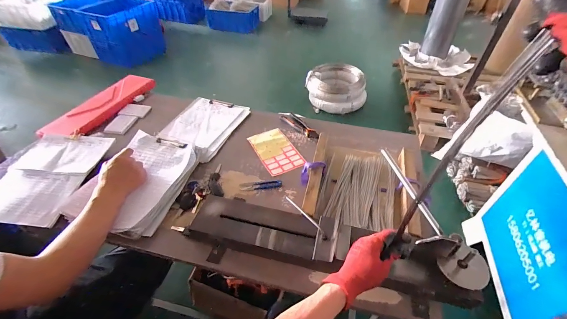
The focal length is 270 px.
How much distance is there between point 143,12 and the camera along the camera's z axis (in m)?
2.152

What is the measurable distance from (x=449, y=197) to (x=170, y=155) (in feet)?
4.557

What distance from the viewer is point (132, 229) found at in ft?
1.985

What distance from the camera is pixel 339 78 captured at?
2.015 meters

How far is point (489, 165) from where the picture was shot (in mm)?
1417

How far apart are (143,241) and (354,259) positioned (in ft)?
1.560

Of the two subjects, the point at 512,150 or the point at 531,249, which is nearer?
the point at 531,249

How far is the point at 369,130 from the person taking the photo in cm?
95.6

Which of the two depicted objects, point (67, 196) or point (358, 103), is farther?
point (358, 103)

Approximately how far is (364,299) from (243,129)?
602 millimetres

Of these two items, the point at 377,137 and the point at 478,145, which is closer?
the point at 377,137

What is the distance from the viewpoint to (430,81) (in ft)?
6.619

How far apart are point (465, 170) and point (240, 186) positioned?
1332 millimetres

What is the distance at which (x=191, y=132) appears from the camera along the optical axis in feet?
2.876

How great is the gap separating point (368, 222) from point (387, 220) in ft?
0.154

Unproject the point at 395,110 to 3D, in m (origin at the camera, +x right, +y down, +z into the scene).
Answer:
(0.973, -0.423, 2.281)

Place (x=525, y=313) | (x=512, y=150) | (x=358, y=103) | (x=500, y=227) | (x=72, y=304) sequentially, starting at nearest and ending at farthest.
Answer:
(x=72, y=304) → (x=525, y=313) → (x=500, y=227) → (x=512, y=150) → (x=358, y=103)

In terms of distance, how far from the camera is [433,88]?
1925 mm

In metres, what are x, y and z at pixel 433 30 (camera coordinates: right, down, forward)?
(1.175, -1.010, 2.058)

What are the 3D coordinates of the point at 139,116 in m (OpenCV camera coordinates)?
(-0.487, -0.145, 0.941)

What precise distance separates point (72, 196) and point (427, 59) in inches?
92.55

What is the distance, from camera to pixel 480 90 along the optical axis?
176.3cm

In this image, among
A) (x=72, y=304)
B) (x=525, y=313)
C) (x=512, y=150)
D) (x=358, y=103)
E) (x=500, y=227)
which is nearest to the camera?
(x=72, y=304)
